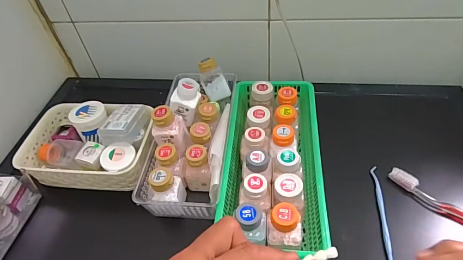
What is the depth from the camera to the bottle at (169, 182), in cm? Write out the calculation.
Opposite edges: (148, 192), (186, 192)
Real size across the view ~ 5.2 cm
Size in the image = 186 - 148 = 38 px
Focal length ~ 310 px
Depth = focal length * real size / size in the image = 310 * 5.2 / 38 = 42.4 cm
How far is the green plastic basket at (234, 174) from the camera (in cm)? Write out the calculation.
Opposite edges: (297, 80), (300, 256)
Real size across the view ~ 25.5 cm
Size in the image = sqrt((300 - 297)**2 + (256 - 80)**2) = 176 px
Depth = focal length * real size / size in the image = 310 * 25.5 / 176 = 44.9 cm
